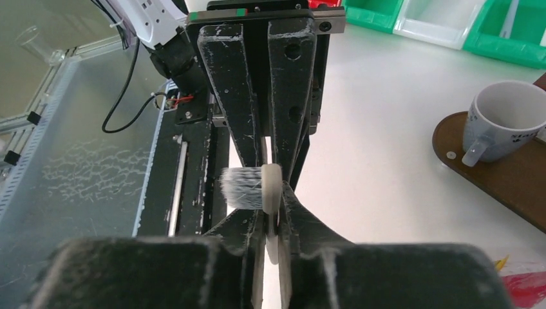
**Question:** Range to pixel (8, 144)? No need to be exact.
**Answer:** 70 cm

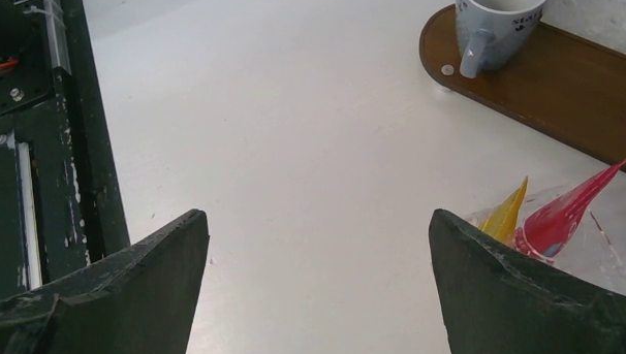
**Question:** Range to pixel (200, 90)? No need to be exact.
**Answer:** 47 cm

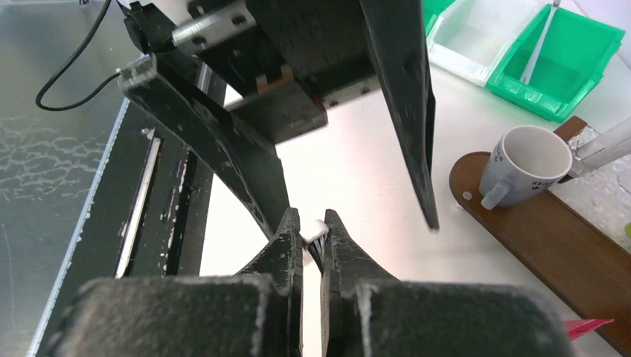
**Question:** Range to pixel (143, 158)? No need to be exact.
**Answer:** 47 cm

